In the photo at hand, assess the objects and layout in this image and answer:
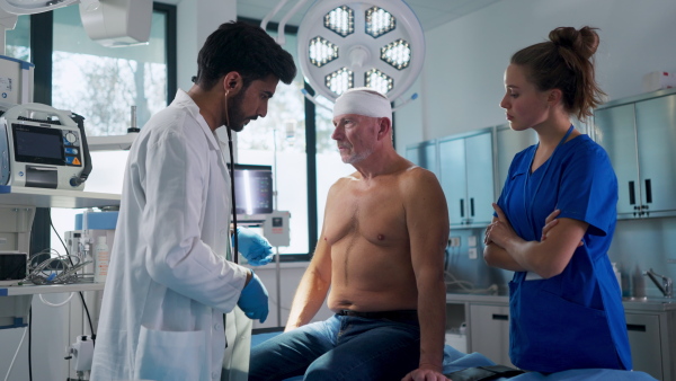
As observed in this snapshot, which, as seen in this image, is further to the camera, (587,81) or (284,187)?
(284,187)

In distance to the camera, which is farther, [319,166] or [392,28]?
[319,166]

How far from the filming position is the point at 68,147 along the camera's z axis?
8.25ft

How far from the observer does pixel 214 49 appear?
167cm

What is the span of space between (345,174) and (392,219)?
400 cm

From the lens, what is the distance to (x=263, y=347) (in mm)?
2127

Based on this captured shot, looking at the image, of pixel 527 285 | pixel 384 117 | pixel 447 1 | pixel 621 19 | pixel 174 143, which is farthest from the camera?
pixel 447 1

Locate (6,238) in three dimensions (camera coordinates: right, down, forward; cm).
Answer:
(-129, 19, 265)

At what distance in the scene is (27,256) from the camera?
2475mm

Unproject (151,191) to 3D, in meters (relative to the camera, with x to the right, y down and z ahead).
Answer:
(-0.41, 0.00, 1.49)

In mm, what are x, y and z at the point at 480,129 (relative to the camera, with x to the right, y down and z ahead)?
(1125, -484, 5367)

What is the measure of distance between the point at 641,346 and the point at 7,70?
349 cm

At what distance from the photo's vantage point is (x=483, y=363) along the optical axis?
7.09ft

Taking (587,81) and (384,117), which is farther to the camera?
(384,117)

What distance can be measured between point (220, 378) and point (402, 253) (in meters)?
0.71

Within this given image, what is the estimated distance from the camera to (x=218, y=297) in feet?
5.06

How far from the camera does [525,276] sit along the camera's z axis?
5.89 ft

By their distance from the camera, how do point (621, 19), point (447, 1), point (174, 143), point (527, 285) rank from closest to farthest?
point (174, 143)
point (527, 285)
point (621, 19)
point (447, 1)

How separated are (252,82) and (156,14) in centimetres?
400

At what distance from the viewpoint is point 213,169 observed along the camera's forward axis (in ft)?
5.38

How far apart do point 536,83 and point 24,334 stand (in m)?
2.76

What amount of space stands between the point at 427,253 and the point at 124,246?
0.88 meters

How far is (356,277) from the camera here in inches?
85.4
